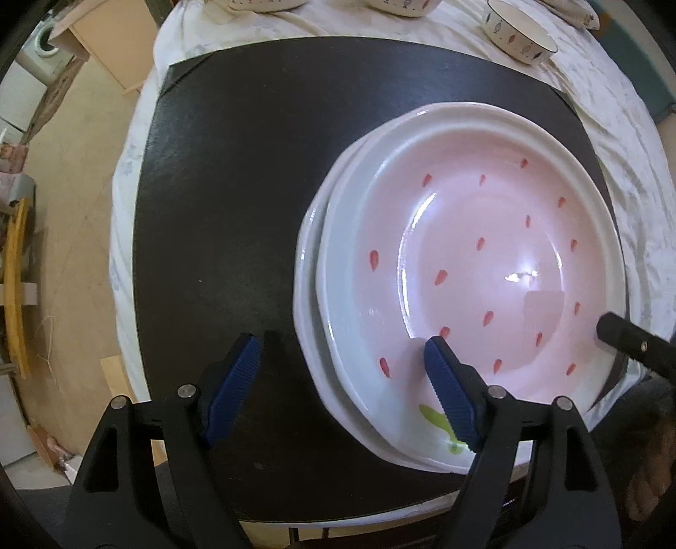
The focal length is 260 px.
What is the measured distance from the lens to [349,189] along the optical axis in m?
0.104

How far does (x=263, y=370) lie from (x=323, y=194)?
9.9cm

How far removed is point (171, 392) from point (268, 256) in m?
0.109

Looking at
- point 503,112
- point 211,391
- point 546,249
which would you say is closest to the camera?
point 211,391

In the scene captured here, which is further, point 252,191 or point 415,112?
point 252,191

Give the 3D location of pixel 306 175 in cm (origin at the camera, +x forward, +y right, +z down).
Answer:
(14.7, -2.0, -5.7)

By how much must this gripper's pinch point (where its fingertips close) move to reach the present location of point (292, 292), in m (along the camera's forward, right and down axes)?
(0.010, -0.026, -0.023)

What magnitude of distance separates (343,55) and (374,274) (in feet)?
0.606

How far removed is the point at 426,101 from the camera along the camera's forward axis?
0.162 metres

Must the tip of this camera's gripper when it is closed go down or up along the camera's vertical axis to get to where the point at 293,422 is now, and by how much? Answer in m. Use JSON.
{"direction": "down", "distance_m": 0.054}

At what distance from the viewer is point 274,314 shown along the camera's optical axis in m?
0.139

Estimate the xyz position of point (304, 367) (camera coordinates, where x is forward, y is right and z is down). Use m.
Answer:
(0.136, -0.019, 0.053)

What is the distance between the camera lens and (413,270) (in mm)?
125

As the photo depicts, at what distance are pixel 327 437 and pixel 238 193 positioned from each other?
15.5 centimetres

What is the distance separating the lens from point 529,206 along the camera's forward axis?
0.421ft

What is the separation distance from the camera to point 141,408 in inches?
2.22

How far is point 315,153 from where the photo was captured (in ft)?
0.490

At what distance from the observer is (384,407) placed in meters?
0.096

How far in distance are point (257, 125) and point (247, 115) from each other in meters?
0.014

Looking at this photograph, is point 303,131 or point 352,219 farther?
point 303,131

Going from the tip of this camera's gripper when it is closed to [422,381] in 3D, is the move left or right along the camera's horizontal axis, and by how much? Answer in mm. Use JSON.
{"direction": "right", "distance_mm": 39}

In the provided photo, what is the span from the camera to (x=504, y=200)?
0.129m

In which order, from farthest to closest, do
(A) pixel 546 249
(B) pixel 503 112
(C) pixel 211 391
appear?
(A) pixel 546 249 > (B) pixel 503 112 > (C) pixel 211 391

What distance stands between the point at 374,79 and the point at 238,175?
0.415 feet

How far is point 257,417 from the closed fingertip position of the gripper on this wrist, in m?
0.071

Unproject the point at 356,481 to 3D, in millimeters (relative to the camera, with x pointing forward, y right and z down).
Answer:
(129, 11, 137)
